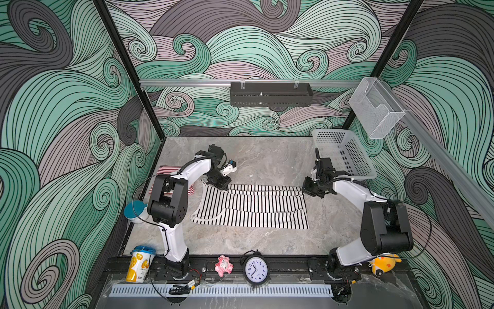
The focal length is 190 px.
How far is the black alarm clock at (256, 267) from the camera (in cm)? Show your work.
Actual size ~ 10.2 cm
Edge pixels: (244, 273), (268, 261)
Apparent size = sqrt((268 - 244)**2 + (273 - 261)**2) = 27 px
Distance from the camera = focal length * actual size / apparent size = 190 * 10.2 / 27 = 71.8 cm
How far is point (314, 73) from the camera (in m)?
0.952
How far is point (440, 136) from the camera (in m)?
0.646
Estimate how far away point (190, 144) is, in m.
1.197
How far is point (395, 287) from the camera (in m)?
0.707
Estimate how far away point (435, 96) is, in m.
0.659
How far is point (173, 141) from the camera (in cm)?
121.8
